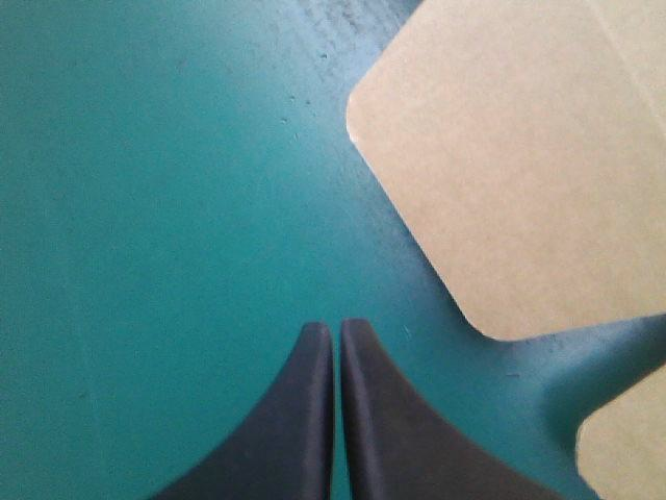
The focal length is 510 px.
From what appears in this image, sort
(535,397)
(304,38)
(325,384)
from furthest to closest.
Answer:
(304,38), (535,397), (325,384)

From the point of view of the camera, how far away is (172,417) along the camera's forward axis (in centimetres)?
29.1

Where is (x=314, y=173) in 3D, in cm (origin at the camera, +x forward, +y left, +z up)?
(28.7, 0.8, 2.8)

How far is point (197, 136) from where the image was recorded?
1.011 feet

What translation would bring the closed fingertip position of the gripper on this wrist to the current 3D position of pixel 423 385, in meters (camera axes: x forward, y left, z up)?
(0.139, -0.045, -0.050)

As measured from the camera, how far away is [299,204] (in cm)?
28.7

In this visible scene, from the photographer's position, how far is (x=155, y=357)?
0.298 meters

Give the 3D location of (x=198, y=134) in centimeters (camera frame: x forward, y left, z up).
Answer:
(30.8, 7.8, 5.3)

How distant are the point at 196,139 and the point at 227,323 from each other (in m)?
0.111

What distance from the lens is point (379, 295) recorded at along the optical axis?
10.62 inches

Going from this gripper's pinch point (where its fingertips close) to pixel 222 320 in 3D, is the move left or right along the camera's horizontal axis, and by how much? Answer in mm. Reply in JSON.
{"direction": "left", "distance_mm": 62}

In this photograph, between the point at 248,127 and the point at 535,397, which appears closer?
the point at 535,397

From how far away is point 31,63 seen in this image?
0.344m

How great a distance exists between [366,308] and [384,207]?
0.054 m

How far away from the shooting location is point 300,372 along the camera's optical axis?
3.64 inches

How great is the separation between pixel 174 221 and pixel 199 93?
7.9cm

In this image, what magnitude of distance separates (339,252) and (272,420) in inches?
7.91

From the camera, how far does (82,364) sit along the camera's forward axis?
0.309m

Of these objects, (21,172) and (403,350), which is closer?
(403,350)

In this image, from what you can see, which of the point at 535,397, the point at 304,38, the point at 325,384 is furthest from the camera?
the point at 304,38

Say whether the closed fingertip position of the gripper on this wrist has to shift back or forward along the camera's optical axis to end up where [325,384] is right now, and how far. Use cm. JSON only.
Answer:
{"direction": "back", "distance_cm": 2.9}

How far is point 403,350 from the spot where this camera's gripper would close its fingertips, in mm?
151

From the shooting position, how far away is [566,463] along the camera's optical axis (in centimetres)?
23.9

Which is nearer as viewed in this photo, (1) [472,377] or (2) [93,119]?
(1) [472,377]

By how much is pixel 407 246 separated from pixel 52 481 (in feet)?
0.819

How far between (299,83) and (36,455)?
27.0 cm

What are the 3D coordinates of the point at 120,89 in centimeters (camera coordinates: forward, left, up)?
(32.6, 13.1, 8.5)
